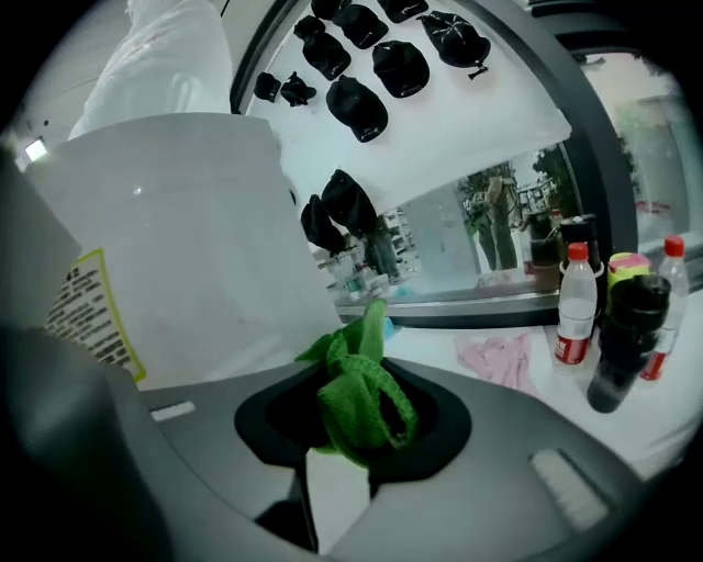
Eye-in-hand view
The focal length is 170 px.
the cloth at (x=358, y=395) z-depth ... 0.076 meters.
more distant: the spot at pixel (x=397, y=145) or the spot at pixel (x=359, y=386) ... The spot at pixel (x=397, y=145).
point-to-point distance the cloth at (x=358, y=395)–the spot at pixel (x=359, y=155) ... 0.611 meters.
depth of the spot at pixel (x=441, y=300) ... 0.525 meters.
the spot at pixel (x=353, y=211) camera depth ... 0.513 meters.
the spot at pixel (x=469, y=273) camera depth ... 0.504 meters.
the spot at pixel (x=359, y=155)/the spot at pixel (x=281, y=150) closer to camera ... The spot at pixel (x=359, y=155).
